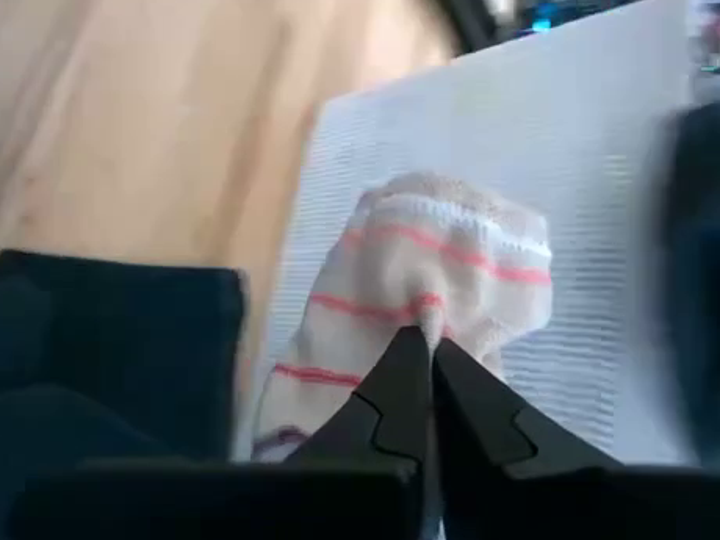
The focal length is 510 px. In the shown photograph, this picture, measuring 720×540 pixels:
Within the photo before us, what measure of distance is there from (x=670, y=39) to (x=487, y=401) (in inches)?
8.91

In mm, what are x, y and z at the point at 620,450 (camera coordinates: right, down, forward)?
(95, 65, 180)

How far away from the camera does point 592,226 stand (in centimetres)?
21.1

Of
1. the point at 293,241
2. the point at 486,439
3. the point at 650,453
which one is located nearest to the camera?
the point at 486,439

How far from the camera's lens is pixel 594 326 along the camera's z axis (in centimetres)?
19.6

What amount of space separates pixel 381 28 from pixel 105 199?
268 millimetres

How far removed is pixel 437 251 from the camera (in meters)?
0.122

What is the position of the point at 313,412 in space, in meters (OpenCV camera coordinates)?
(-0.010, 0.033, 0.116)

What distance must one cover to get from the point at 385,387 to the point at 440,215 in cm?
6.3

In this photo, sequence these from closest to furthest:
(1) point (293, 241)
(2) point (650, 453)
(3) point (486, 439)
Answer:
(3) point (486, 439)
(2) point (650, 453)
(1) point (293, 241)

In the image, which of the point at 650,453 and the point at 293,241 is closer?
the point at 650,453

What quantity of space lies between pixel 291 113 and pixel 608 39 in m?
0.180

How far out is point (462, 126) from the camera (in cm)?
26.9

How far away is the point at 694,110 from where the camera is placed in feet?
0.650

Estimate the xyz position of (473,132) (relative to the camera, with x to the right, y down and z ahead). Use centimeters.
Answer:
(6.0, -7.2, 26.4)

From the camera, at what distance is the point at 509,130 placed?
0.252 metres

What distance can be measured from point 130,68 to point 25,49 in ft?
0.140

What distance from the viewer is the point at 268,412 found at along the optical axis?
12.1cm

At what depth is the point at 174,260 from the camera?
0.821 ft

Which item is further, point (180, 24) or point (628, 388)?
point (180, 24)

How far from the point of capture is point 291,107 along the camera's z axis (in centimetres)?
31.7
